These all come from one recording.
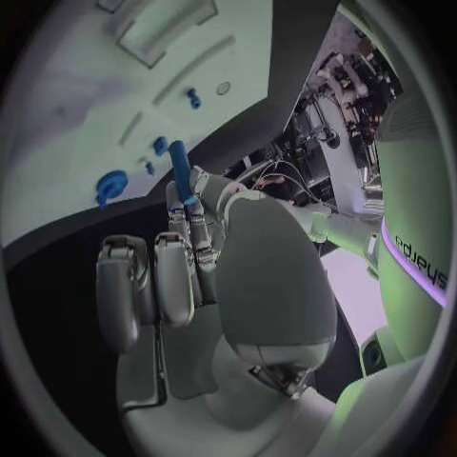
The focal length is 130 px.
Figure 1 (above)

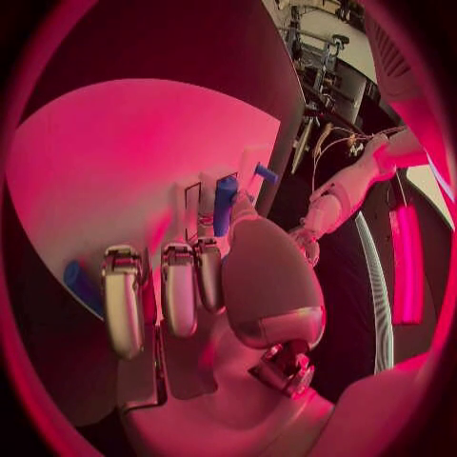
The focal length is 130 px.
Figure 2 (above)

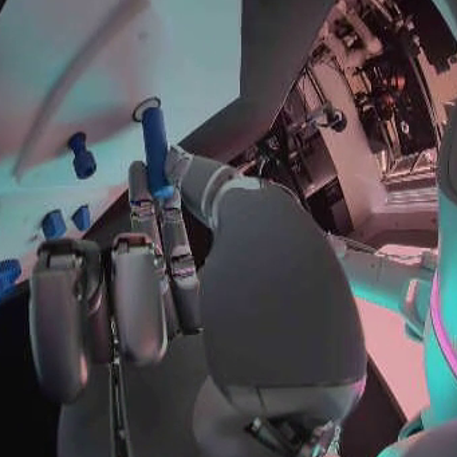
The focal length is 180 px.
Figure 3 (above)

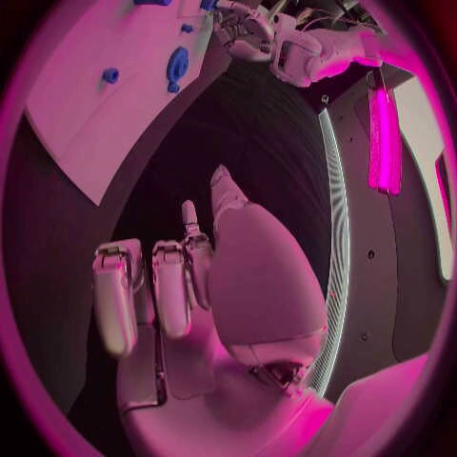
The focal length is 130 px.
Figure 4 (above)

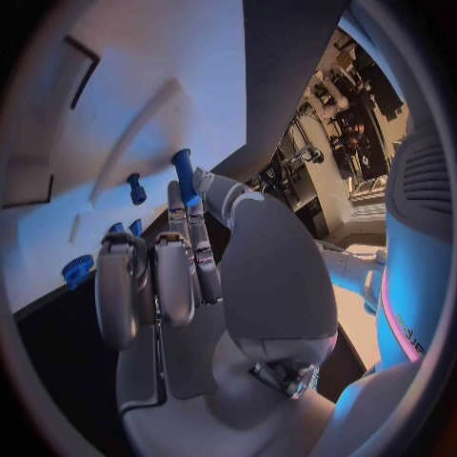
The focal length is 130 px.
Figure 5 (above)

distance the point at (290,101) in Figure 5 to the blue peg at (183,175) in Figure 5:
192 mm.
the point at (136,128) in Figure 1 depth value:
128 mm.
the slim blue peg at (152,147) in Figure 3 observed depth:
110 mm.
